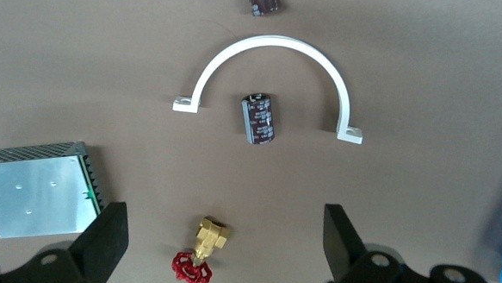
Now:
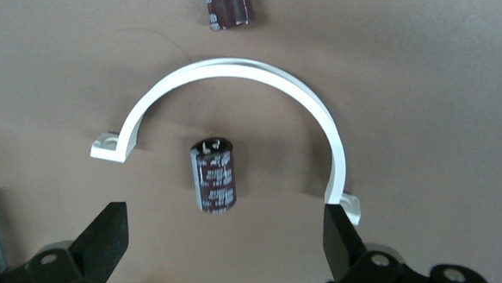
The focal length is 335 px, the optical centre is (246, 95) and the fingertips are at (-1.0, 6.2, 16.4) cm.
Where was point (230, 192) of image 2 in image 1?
[271, 128]
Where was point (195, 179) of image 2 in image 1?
[246, 120]
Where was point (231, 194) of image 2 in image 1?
[271, 130]
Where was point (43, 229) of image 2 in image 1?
[130, 175]
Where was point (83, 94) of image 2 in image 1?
[162, 70]
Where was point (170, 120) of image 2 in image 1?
[224, 83]
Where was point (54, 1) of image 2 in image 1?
[143, 6]
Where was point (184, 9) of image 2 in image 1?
[232, 5]
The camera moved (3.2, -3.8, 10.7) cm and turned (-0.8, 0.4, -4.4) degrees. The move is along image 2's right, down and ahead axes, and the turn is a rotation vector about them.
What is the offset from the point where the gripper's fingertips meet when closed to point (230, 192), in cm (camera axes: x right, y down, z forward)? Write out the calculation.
Same point in image 1: (271, 128)
Lens distortion: small
Without the rotation = (271, 128) rotated by (0.8, -0.4, 4.4) degrees = (266, 125)
Disparity in y = 125 - 192 = -67 px
Pixels from centre = 125 - 95 = 30 px
Depth = (focal length * move down - pixels from centre * move ahead) / disparity = (335 * (-3.8) - 30 * 10.7) / (-67) = (-1273 - 321) / (-67) = -1594 / (-67) = 23.8 cm
Right of the camera = (x - centre x) * depth / focal length = (230 - 246) * 23.8 / 335 = -1.1 cm
Down from the camera = (y - centre y) * depth / focal length = (192 - 95) * 23.8 / 335 = 6.9 cm
Offset = (right, down, depth) - fingertips = (-1.1, 6.9, 23.8) - (-1.0, 6.2, 16.4) = (-0.1, 0.7, 7.4) cm
Between the fingers? no
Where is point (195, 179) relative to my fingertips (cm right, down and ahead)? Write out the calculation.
Same point in image 1: (246, 120)
Lens distortion: small
Without the rotation = (246, 120) rotated by (0.8, -0.4, 4.4) degrees = (242, 115)
Disparity in y = 115 - 179 = -64 px
Pixels from centre = 115 - 95 = 20 px
Depth = (focal length * move down - pixels from centre * move ahead) / disparity = (335 * (-3.8) - 20 * 10.7) / (-64) = (-1273 - 214) / (-64) = -1487 / (-64) = 23.2 cm
Right of the camera = (x - centre x) * depth / focal length = (195 - 246) * 23.2 / 335 = -3.5 cm
Down from the camera = (y - centre y) * depth / focal length = (179 - 95) * 23.2 / 335 = 5.8 cm
Offset = (right, down, depth) - fingertips = (-3.5, 5.8, 23.2) - (-1.0, 6.2, 16.4) = (-2.5, -0.4, 6.8) cm
Between the fingers? no
